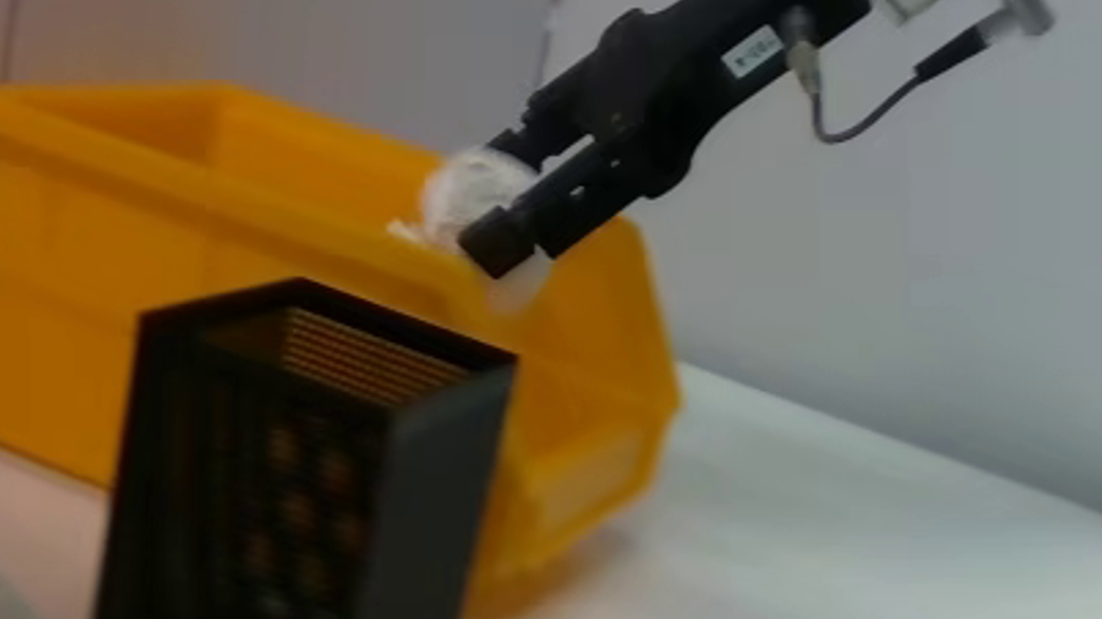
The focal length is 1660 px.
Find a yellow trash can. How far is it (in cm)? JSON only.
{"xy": [138, 195], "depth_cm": 52.8}
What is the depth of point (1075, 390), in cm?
88.3
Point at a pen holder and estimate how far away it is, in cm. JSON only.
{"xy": [313, 428], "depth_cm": 39.7}
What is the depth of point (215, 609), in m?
0.417
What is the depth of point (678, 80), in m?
0.527
